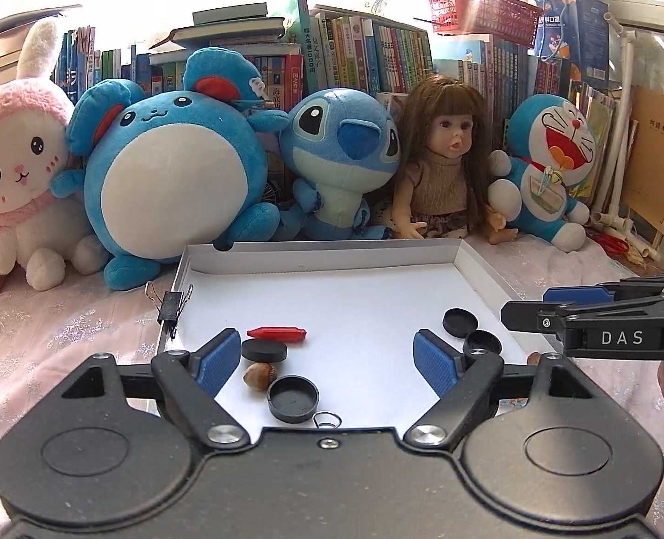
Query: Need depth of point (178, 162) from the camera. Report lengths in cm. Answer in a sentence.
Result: It's about 28 centimeters away.
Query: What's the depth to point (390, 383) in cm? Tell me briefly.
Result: Roughly 24 centimeters.
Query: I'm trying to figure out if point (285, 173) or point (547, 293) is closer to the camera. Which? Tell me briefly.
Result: Should be point (547, 293).
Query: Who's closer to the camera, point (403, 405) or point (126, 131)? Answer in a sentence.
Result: Point (403, 405) sits closer.
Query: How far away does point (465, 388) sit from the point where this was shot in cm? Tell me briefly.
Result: Around 8 centimeters.
